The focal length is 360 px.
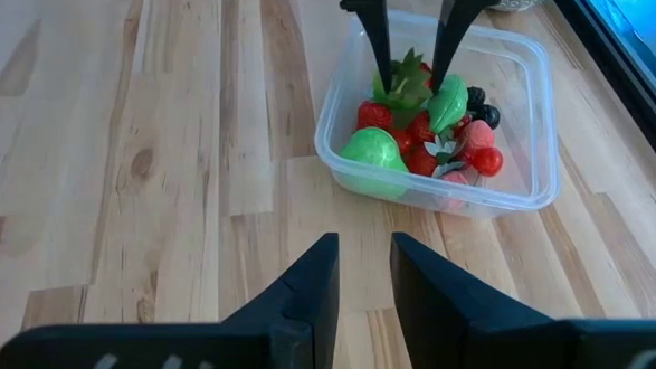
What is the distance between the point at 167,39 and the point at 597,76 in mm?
455

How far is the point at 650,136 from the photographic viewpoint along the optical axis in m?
0.350

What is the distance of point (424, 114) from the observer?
29.9cm

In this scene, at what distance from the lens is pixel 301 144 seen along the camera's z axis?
1.055 ft

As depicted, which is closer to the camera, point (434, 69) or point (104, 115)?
point (434, 69)

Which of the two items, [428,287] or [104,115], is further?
[104,115]

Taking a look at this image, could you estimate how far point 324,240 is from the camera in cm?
9.9

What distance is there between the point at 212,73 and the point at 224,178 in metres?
0.118

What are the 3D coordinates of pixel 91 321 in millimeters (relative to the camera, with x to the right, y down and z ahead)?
(-160, 92, 245)

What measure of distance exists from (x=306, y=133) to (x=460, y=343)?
0.916 feet

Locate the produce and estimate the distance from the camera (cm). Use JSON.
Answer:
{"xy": [419, 134], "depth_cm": 29.8}

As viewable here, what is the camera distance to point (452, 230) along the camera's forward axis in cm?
29.1

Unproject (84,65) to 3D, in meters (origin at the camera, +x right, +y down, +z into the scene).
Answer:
(-0.234, -0.114, 0.349)

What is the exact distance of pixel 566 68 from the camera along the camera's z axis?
387 millimetres

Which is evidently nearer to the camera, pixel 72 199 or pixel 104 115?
pixel 72 199

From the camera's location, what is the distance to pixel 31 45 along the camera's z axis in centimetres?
35.8

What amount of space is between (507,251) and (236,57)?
0.306 m

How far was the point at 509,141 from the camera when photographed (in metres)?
0.337

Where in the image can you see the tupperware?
[529,174]
